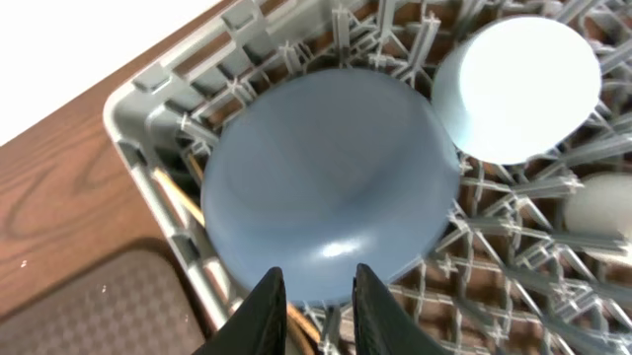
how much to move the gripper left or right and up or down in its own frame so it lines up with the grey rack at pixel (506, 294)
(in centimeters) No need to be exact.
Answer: 17 cm to the right; 15 cm down
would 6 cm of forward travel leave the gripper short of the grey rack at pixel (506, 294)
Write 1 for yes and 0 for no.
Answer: 1
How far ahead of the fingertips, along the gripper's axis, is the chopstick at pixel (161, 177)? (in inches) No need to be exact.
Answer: 7 in
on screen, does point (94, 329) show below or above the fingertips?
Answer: below
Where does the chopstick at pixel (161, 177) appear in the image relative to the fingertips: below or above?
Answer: above
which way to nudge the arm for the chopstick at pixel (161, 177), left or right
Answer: left
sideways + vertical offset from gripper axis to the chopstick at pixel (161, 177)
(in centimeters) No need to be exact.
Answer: 13 cm to the left; 5 cm down
